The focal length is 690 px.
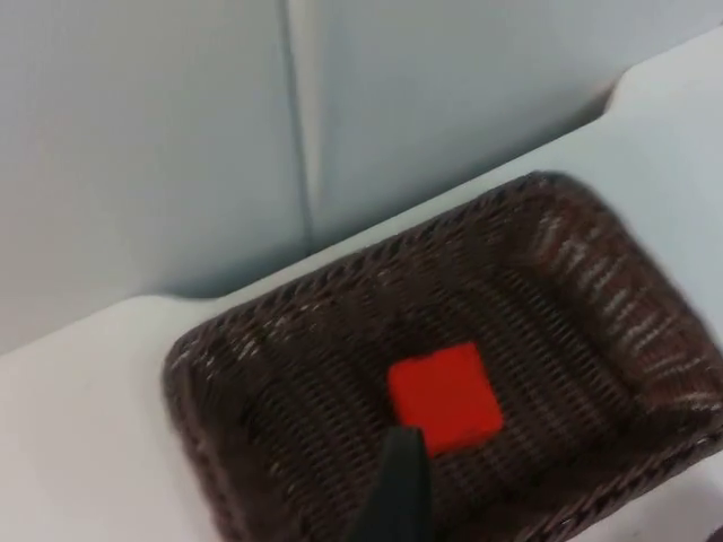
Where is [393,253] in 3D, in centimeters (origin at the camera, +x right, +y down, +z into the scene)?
(1.6, -1.8, 41.4)

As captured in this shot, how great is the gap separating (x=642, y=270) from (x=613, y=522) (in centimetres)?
15.3

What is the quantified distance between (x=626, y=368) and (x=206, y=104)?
0.299 m

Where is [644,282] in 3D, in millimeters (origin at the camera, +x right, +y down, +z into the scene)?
(167, -1, 419)

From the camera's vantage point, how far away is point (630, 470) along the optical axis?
1.214 feet

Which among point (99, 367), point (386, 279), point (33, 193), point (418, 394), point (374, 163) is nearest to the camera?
point (33, 193)

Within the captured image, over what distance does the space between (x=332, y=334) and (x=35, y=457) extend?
7.68 inches

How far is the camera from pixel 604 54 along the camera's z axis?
0.531 metres

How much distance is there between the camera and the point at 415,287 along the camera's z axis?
44.2cm

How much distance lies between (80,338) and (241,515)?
184mm

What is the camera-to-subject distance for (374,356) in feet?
1.462

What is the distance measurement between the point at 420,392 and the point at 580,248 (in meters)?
0.150

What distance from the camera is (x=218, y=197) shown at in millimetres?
421

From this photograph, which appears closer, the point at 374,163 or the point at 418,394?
the point at 418,394

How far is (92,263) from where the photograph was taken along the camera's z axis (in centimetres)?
41.3

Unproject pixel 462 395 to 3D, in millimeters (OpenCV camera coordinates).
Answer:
(53, 61, 380)

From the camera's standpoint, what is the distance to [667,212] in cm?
51.6

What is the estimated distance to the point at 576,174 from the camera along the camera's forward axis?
1.729ft

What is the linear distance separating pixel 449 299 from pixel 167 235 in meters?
0.186

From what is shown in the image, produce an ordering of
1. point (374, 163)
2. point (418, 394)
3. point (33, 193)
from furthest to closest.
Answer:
point (374, 163) → point (418, 394) → point (33, 193)

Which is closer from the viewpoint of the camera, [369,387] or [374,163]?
[369,387]

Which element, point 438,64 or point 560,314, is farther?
point 560,314

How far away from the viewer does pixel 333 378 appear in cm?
43.7
